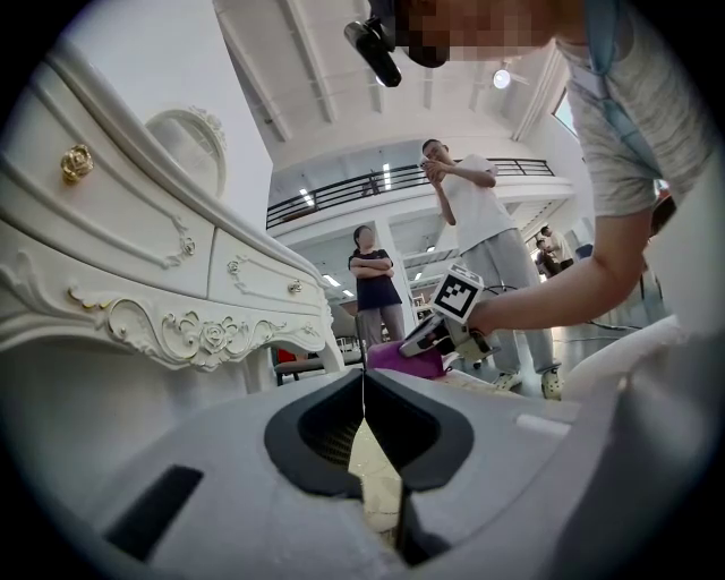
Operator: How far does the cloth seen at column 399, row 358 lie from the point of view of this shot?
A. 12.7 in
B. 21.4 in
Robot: A
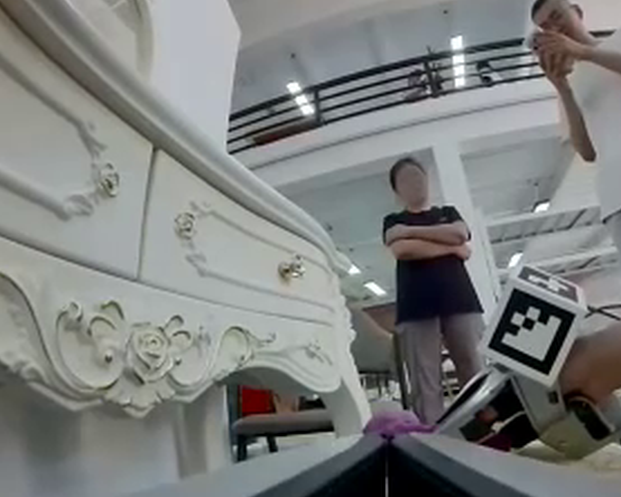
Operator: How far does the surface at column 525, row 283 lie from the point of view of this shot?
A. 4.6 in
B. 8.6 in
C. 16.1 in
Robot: B
